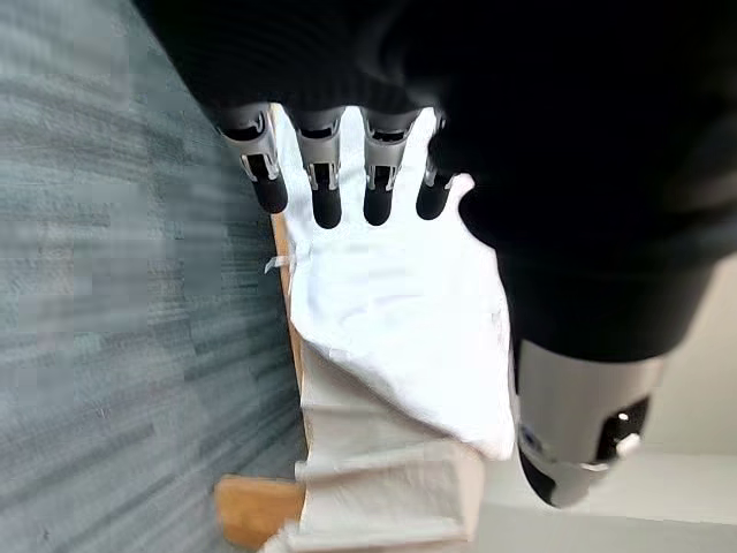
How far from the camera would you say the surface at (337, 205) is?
About 18.4 cm from the camera.
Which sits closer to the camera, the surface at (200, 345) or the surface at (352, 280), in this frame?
The surface at (352, 280).
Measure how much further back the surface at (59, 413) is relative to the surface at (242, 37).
It's 49.5 cm deeper.
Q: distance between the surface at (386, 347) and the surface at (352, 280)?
Close to 12.4 cm.
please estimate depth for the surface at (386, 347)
Roughly 57.1 cm from the viewpoint.
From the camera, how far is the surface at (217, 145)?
Depth: 92.9 cm.
